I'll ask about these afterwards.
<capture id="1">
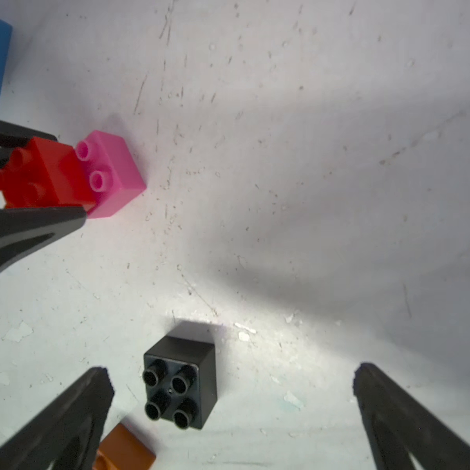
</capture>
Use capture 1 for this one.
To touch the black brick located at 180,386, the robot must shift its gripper 0.9 inches to the left, 1.2 inches down and 0.7 inches forward.
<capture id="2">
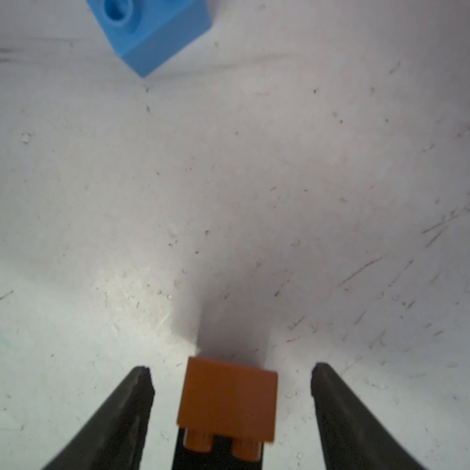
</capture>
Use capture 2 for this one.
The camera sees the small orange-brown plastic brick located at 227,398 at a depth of 3.5 inches.
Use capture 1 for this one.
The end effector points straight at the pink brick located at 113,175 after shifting 2.2 inches to the left and 2.1 inches up.
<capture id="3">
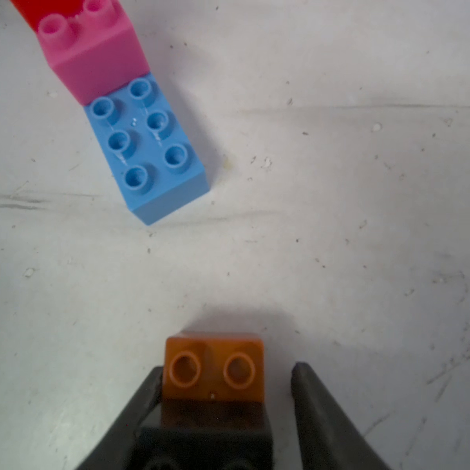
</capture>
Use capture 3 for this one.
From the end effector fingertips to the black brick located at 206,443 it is 1.3 inches.
